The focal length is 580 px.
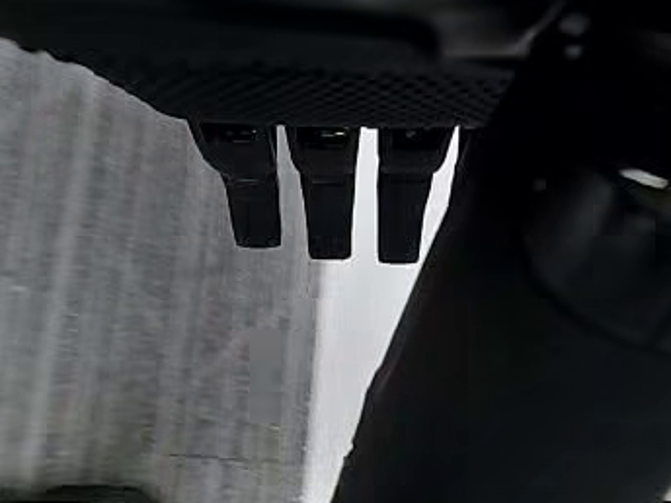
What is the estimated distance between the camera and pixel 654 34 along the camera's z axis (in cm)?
4.5

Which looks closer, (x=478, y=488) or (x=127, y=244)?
(x=478, y=488)

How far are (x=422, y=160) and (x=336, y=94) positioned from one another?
4.5 cm

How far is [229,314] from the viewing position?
636 mm

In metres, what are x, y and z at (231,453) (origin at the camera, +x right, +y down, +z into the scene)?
(-0.107, 0.209, 0.599)

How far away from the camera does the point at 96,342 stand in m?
0.583

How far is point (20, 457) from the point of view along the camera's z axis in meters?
0.537

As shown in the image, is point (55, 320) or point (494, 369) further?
point (55, 320)

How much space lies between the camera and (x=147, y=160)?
2.103 feet

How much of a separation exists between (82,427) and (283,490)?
8.24 inches

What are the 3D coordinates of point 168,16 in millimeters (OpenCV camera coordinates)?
(-14, -19, 51)

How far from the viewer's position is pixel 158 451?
57.6 centimetres

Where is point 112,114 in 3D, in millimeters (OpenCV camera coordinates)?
(-230, -142, 637)

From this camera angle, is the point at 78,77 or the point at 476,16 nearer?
the point at 476,16

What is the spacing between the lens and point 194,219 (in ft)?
2.115

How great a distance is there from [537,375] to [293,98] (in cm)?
5.0

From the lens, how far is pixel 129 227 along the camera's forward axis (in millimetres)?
619

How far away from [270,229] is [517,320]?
0.122 m

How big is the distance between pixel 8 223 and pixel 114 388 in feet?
0.609

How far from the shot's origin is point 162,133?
2.139 feet

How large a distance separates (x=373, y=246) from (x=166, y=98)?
50.5 cm
